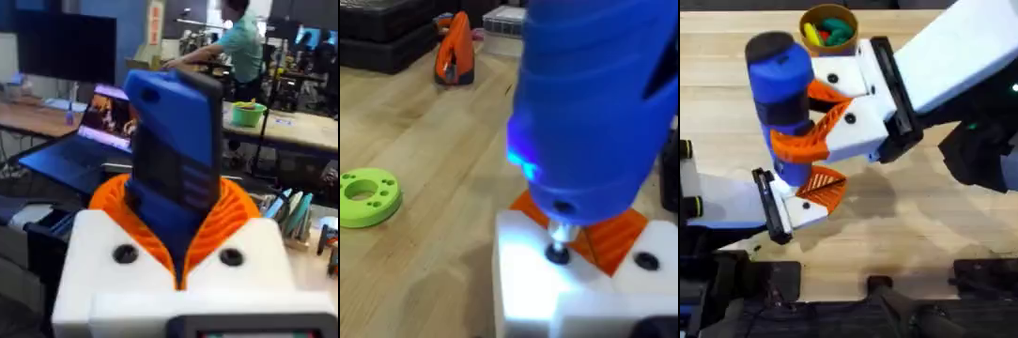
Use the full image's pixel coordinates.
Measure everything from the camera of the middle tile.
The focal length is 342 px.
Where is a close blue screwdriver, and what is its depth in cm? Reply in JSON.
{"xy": [595, 103], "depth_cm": 7.9}
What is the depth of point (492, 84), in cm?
69.8
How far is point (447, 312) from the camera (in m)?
0.304
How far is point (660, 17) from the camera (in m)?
0.070
